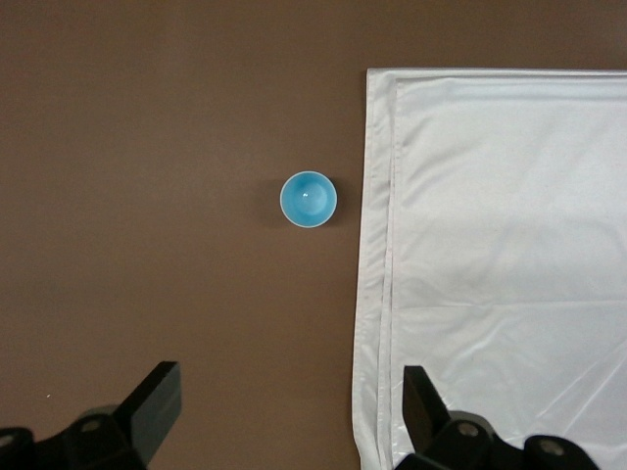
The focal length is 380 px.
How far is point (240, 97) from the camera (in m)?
0.582
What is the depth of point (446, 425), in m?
0.112
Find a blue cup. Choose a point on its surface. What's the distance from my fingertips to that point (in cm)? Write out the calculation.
Where the fingertips would meet: at (292, 382), depth ≈ 16.4 cm
Blue cup: at (309, 199), depth ≈ 59.6 cm
Ahead = object depth − fingertip depth = 59.6 − 16.4 = 43.2 cm
Right of the fingertips ≈ -0.1 cm
Down from the fingertips ≈ -12.5 cm
Distance = √(ahead² + right² + down²) = √(43.2² + (-0.1)² + (-12.5)²) = 45.0 cm
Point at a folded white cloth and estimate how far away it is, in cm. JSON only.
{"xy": [500, 245], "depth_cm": 59.6}
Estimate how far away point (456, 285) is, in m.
0.605
